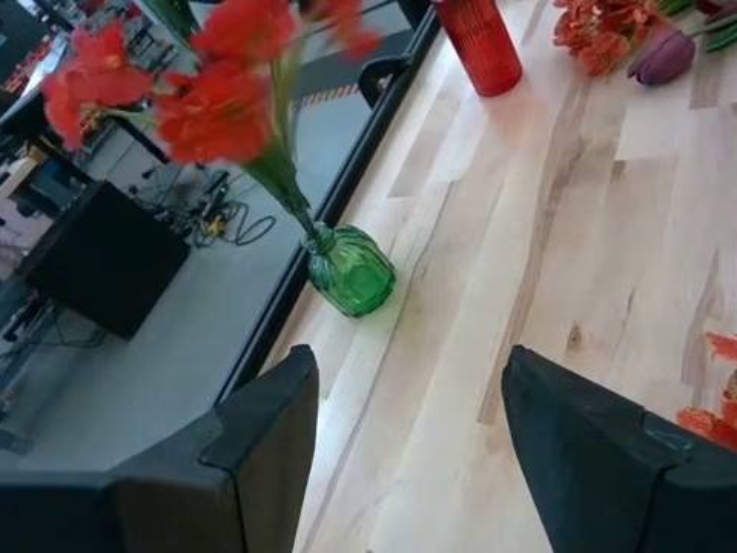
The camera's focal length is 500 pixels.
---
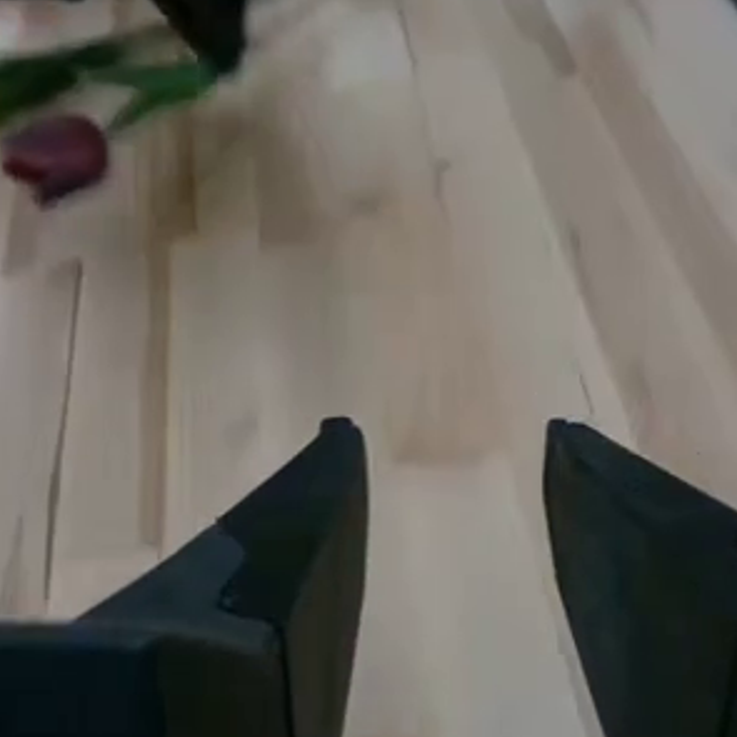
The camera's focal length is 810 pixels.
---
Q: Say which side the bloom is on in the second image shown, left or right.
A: left
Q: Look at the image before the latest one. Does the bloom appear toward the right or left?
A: right
